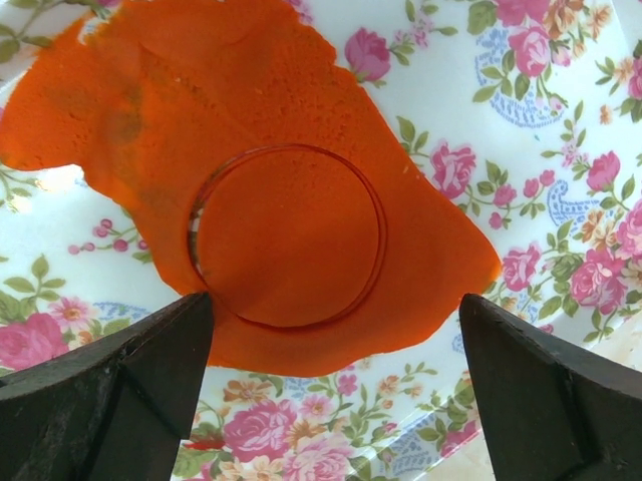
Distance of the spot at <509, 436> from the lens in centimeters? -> 10.2 centimeters
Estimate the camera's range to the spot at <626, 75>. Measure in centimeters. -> 15.9 centimeters
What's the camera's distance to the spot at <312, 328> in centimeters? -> 16.4 centimeters
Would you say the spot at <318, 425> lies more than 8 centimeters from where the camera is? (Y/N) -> Y
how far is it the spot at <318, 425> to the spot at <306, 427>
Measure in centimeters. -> 0.5 centimeters
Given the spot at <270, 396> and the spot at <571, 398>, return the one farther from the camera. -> the spot at <270, 396>
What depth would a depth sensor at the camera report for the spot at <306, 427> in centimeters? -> 18.1 centimeters
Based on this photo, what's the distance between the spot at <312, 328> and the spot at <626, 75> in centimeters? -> 15.4 centimeters
